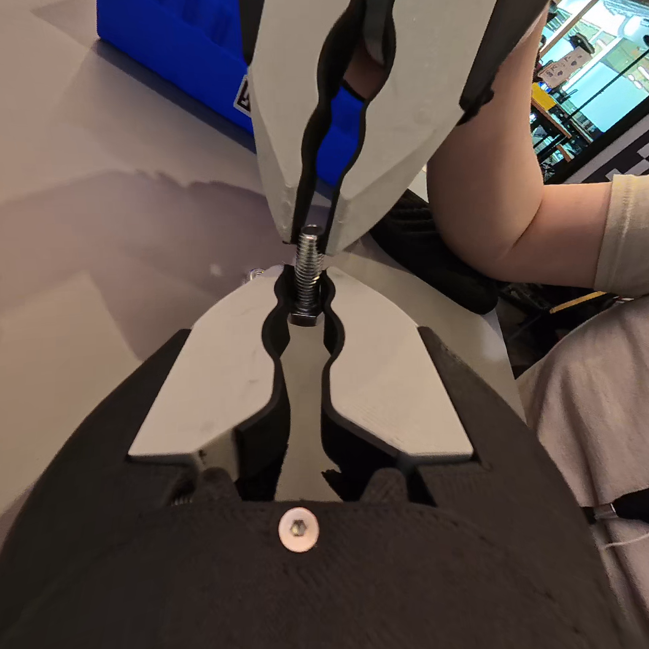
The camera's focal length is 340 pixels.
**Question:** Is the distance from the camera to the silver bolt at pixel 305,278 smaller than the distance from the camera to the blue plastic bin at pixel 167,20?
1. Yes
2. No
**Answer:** 1

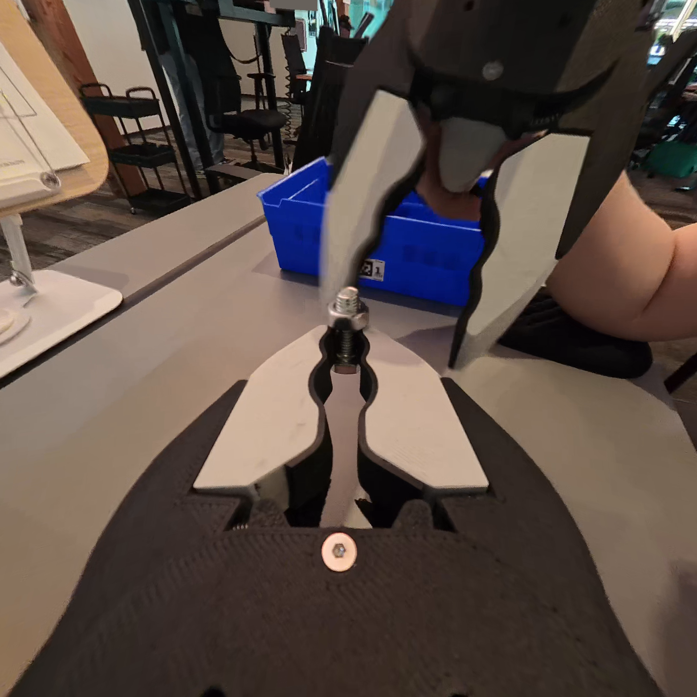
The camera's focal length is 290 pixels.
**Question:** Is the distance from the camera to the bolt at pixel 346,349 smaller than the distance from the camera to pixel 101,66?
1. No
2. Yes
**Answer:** 2

